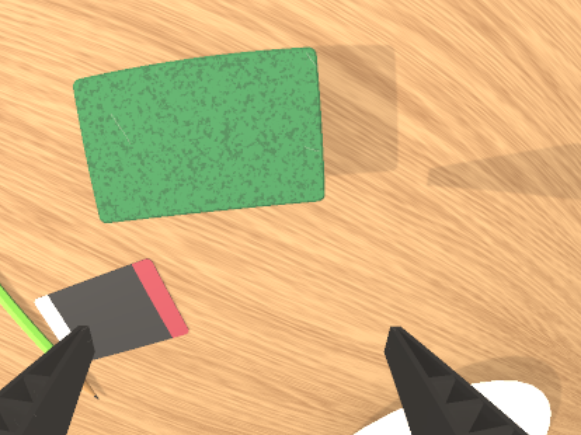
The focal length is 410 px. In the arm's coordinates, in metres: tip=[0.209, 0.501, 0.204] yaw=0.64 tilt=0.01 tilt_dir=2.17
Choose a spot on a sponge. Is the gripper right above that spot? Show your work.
Sponge: at (204, 134)
Spot straight below the gripper: (239, 195)
Error right in the image ≈ -0.013 m
Error up in the image ≈ 0.037 m
Image right, in the arm's axes = (cos(yaw), sin(yaw)) = (cos(0.64), sin(0.64)) = (0.802, 0.597)
Image up, in the arm's axes = (-sin(yaw), cos(yaw)) = (-0.597, 0.802)
Move = error right × image right + error up × image up = -0.013 × (0.802, 0.597) + 0.037 × (-0.597, 0.802) = (-0.033, 0.022) m
Goal = tip + move = (0.209, 0.501) + (-0.033, 0.022) = (0.176, 0.523) m
Length of the move = √((-0.033)² + 0.022²) = 0.040 m
Lined up (within 0.02 m)? 0.040 ≥ 0.02, so no
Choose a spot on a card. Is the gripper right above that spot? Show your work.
Card: at (117, 309)
Spot straight below the gripper: (239, 195)
Error right in the image ≈ -0.073 m
Error up in the image ≈ -0.069 m
Image right, in the arm's axes = (cos(yaw), sin(yaw)) = (cos(0.64), sin(0.64)) = (0.802, 0.597)
Image up, in the arm's axes = (-sin(yaw), cos(yaw)) = (-0.597, 0.802)
Move = error right × image right + error up × image up = -0.073 × (0.802, 0.597) + (-0.069) × (-0.597, 0.802) = (-0.017, -0.099) m
Goal = tip + move = (0.209, 0.501) + (-0.017, -0.099) = (0.192, 0.402) m
Length of the move = √((-0.017)² + (-0.099)²) = 0.100 m
Lined up (within 0.02 m)? 0.100 ≥ 0.02, so no
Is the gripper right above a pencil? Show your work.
Pencil: at (16, 310)
Spot straight below the gripper: (239, 195)
Error right in the image ≈ -0.140 m
Error up in the image ≈ -0.070 m
Image right, in the arm's axes = (cos(yaw), sin(yaw)) = (cos(0.64), sin(0.64)) = (0.802, 0.597)
Image up, in the arm's axes = (-sin(yaw), cos(yaw)) = (-0.597, 0.802)
Move = error right × image right + error up × image up = -0.140 × (0.802, 0.597) + (-0.070) × (-0.597, 0.802) = (-0.070, -0.140) m
Goal = tip + move = (0.209, 0.501) + (-0.070, -0.140) = (0.139, 0.361) m
Length of the move = √((-0.070)² + (-0.140)²) = 0.157 m
Lined up (within 0.02 m)? 0.157 ≥ 0.02, so no
